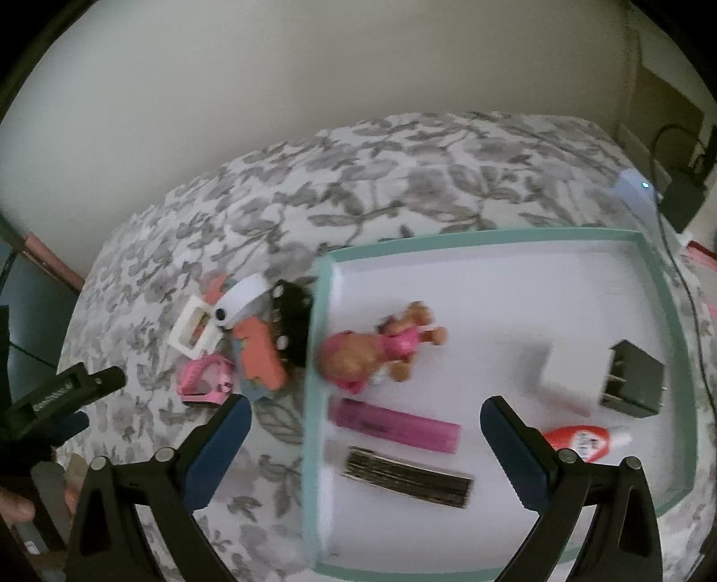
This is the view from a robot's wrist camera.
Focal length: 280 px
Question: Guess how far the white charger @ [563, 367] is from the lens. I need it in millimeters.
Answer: 131 mm

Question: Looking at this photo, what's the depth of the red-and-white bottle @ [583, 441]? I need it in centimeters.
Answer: 11.4 cm

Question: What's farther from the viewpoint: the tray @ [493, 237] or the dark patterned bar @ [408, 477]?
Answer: the tray

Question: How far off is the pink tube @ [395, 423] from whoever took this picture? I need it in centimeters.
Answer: 16.2 cm

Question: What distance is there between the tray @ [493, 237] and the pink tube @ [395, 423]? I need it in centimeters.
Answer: 15.1 cm

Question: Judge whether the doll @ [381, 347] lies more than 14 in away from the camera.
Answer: no

